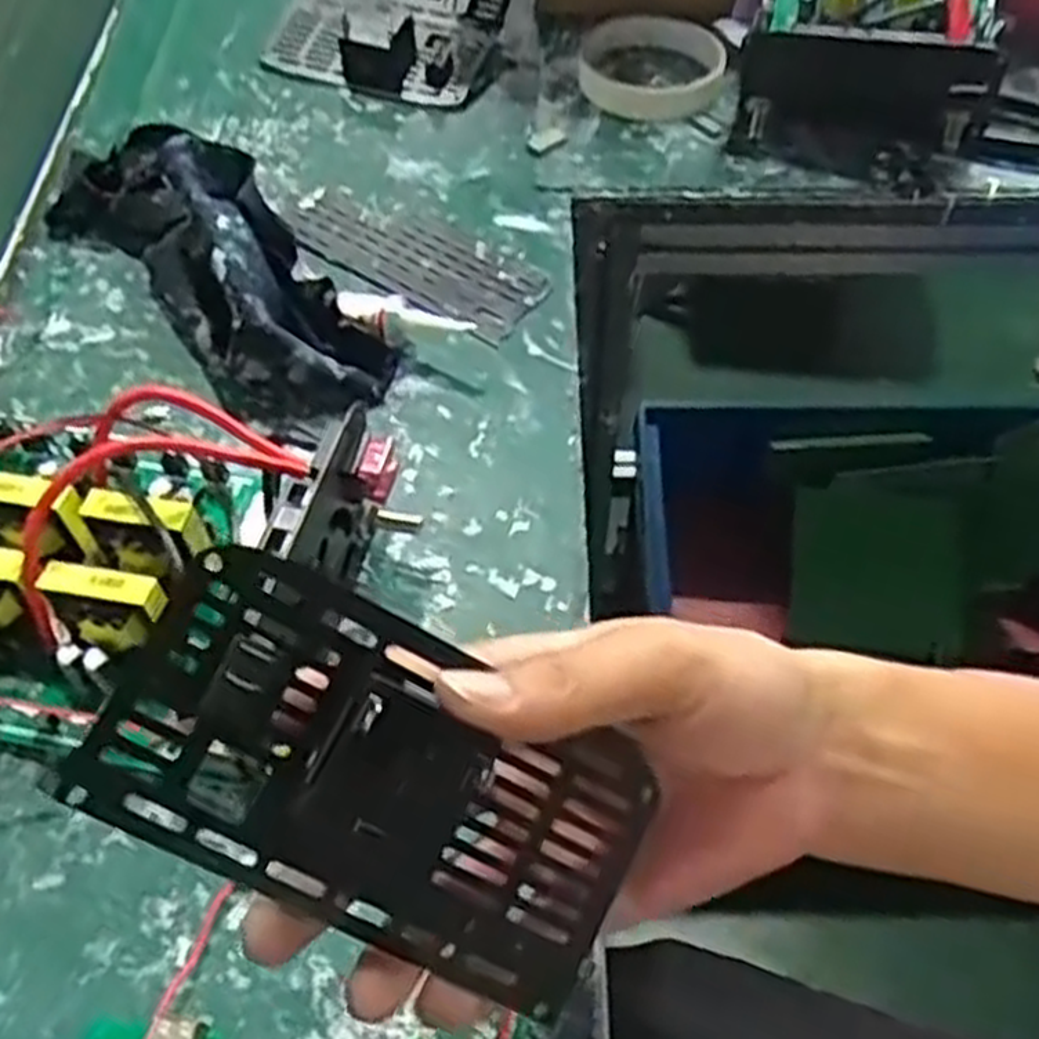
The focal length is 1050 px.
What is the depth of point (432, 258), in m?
0.528
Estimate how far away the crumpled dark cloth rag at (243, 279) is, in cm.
49.6
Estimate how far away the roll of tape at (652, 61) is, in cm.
62.1
